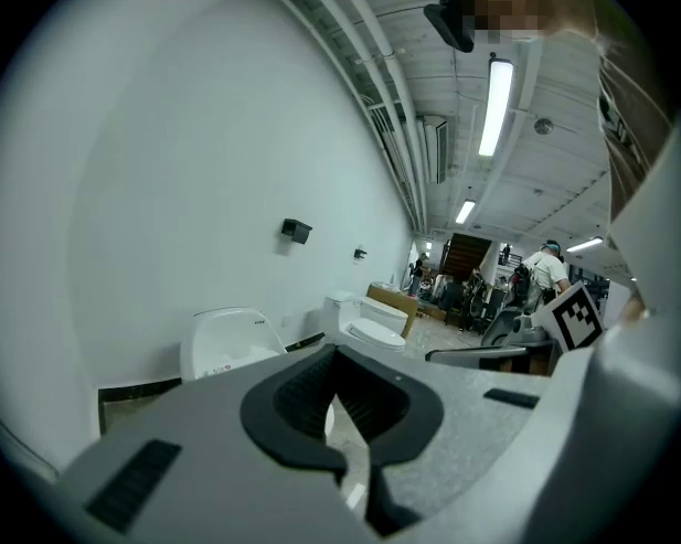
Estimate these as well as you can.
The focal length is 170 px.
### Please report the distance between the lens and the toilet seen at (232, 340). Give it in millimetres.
566

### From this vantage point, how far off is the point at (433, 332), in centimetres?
297.3

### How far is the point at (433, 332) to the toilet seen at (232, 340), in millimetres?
3427

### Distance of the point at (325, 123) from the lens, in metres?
1.019

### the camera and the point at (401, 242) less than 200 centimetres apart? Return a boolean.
false

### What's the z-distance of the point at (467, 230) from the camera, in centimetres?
399.3

